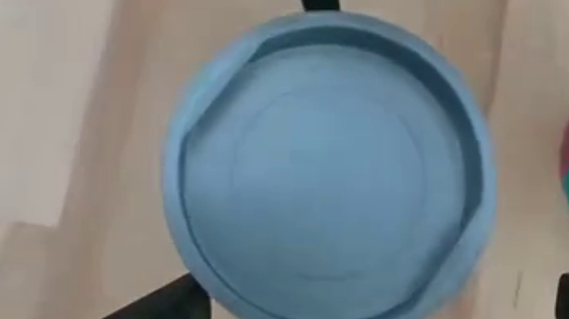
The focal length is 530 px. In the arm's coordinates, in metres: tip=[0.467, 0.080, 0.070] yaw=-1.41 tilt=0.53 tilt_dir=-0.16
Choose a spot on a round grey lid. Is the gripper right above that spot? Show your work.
Round grey lid: at (330, 173)
Spot straight below the gripper: (392, 292)
Error right in the image ≈ -0.013 m
Error up in the image ≈ 0.023 m
Image right, in the arm's axes = (cos(yaw), sin(yaw)) = (cos(-1.41), sin(-1.41)) = (0.160, -0.987)
Image up, in the arm's axes = (-sin(yaw), cos(yaw)) = (0.987, 0.160)
Move = error right · image right + error up · image up = -0.013 · (0.160, -0.987) + 0.023 · (0.987, 0.160) = (0.021, 0.017) m
Goal = tip + move = (0.467, 0.080) + (0.021, 0.017) = (0.488, 0.097) m
Length of the move = √(0.021² + 0.017²) = 0.027 m
Lined up (within 0.02 m)? 0.027 ≥ 0.02, so no
